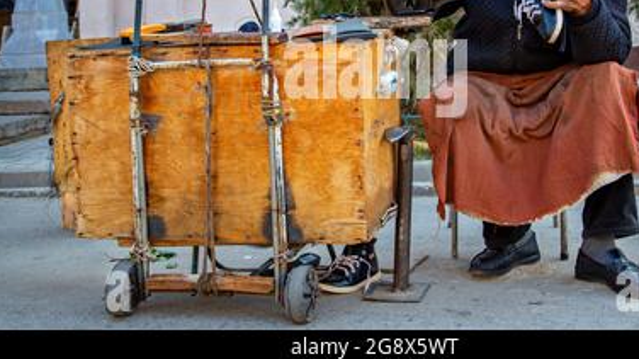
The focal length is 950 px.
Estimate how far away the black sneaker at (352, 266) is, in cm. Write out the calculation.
Edge pixels: (321, 275), (379, 275)
Actual span parallel to the image plane ≈ 20.2 cm
Span in pixels = 379 - 321 = 58 px
Depth = focal length × actual span / span in pixels = 950 × 20.2 / 58 = 330.9 cm
